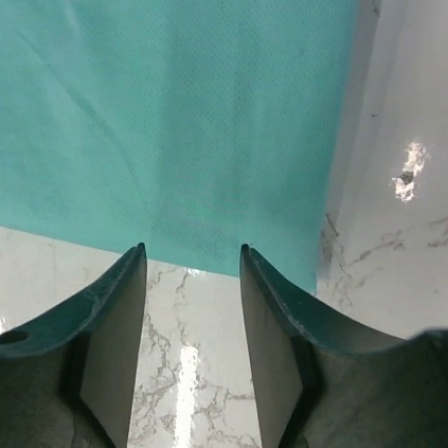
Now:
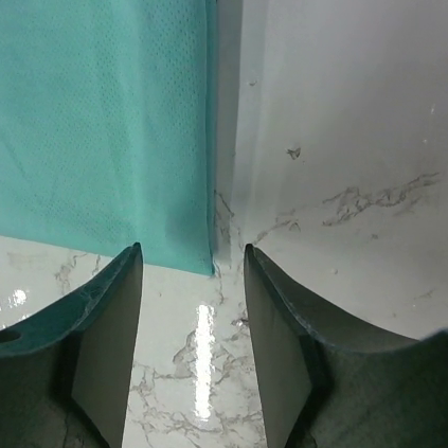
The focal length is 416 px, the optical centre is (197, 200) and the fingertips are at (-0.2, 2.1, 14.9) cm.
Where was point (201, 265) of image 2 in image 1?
[308, 280]
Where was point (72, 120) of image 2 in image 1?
[199, 138]
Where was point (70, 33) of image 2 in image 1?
[211, 60]
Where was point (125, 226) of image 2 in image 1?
[232, 241]
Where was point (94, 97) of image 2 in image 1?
[226, 119]
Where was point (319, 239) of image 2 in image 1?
[422, 260]
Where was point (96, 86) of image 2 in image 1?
[230, 108]
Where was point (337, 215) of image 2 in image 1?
[443, 237]
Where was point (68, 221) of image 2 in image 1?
[174, 235]
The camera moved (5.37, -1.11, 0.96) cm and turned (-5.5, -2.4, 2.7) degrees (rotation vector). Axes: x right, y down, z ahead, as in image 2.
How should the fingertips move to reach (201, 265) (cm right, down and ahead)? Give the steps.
Match in image 1: (308, 280)
Lens distortion: small
Without the rotation = (308, 280) rotated by (5.5, 2.4, -2.7) degrees = (328, 234)
Disparity in x = 328 - 201 = 127 px
Pixels from centre = 328 - 197 = 131 px
Depth = (focal length * move right - pixels from centre * move ahead) / disparity = (416 * 5.37 - 131 * 0.96) / 127 = (2233.92 - 125.76) / 127 = 2108.16 / 127 = 16.6 cm
Right of the camera = (x - centre x) * depth / focal length = (201 - 197) * 16.6 / 416 = 0.2 cm
Down from the camera = (y - centre y) * depth / focal length = (265 - 200) * 16.6 / 416 = 2.6 cm
Offset = (right, down, depth) - fingertips = (0.2, 2.6, 16.6) - (-0.2, 2.1, 14.9) = (0.4, 0.5, 1.7) cm
Between the fingers? maybe
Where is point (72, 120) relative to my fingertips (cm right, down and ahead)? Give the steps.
Match in image 1: (199, 138)
Lens distortion: small
Without the rotation = (199, 138) rotated by (5.5, 2.4, -2.7) degrees = (213, 96)
Disparity in x = 213 - 72 = 141 px
Pixels from centre = 213 - 197 = 16 px
Depth = (focal length * move right - pixels from centre * move ahead) / disparity = (416 * 5.37 - 16 * 0.96) / 141 = (2233.92 - 15.36) / 141 = 2218.56 / 141 = 15.7 cm
Right of the camera = (x - centre x) * depth / focal length = (72 - 197) * 15.7 / 416 = -4.7 cm
Down from the camera = (y - centre y) * depth / focal length = (120 - 200) * 15.7 / 416 = -3.0 cm
Offset = (right, down, depth) - fingertips = (-4.7, -3.0, 15.7) - (-0.2, 2.1, 14.9) = (-4.5, -5.1, 0.8) cm
Between the fingers? no
